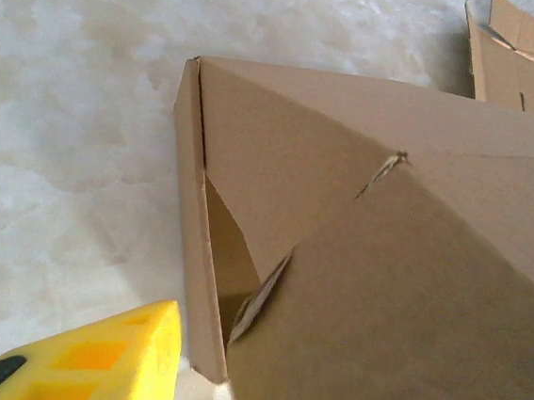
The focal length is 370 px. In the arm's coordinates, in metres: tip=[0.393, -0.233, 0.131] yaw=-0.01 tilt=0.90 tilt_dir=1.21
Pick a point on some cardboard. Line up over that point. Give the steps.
Cardboard: at (515, 60)
Going straight down, the gripper lands at: (165, 324)
Offset right in the picture ≈ 0.343 m
Offset up in the picture ≈ 0.266 m
Picture right, in the arm's axes = (cos(yaw), sin(yaw)) = (cos(-0.01), sin(-0.01)) = (1.000, -0.010)
Picture up, in the arm's axes = (-sin(yaw), cos(yaw)) = (0.010, 1.000)
Move = offset right · picture right + offset up · picture up = 0.343 · (1.000, -0.010) + 0.266 · (0.010, 1.000) = (0.346, 0.263) m
New position = tip + move = (0.393, -0.233) + (0.346, 0.263) = (0.739, 0.030) m
Length of the move = √(0.346² + 0.263²) = 0.435 m
Lined up before moving (within 0.02 m)? 0.435 ≥ 0.02, so no
